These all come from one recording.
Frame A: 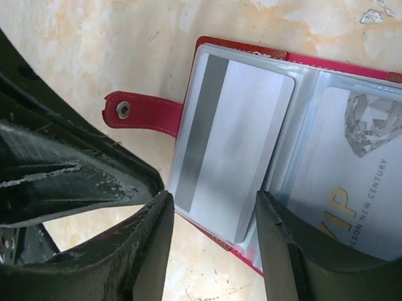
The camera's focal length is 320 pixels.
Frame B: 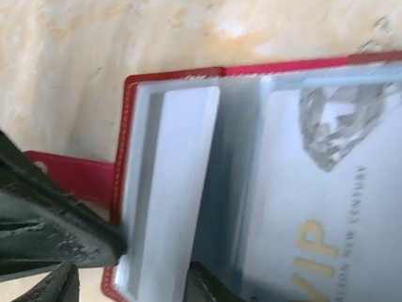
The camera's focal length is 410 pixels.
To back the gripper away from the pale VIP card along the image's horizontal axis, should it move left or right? Left
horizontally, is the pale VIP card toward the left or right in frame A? Right
